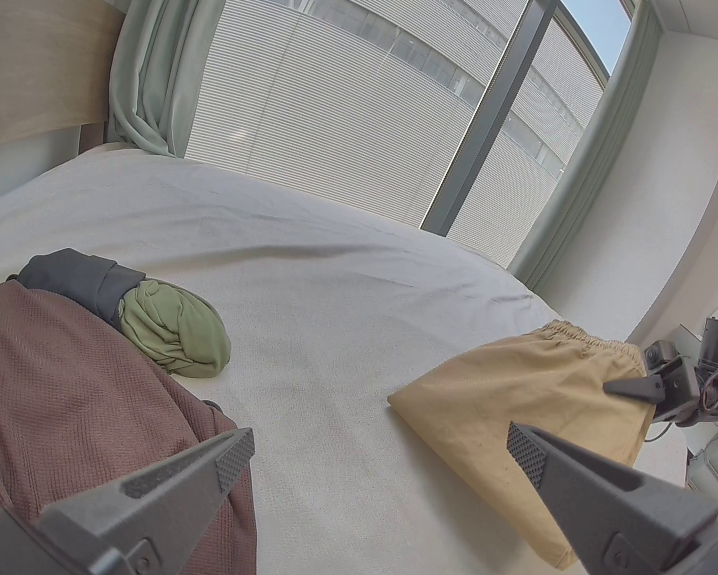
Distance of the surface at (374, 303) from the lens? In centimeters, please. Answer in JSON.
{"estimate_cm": 50.3}
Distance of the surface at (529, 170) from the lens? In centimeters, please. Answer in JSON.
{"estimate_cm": 142.4}
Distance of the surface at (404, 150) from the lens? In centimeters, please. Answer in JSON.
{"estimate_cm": 126.9}
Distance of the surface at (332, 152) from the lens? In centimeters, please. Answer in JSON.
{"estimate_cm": 116.7}
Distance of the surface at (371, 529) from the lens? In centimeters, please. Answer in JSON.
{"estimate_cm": 17.9}
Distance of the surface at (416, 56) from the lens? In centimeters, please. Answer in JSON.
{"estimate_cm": 101.6}
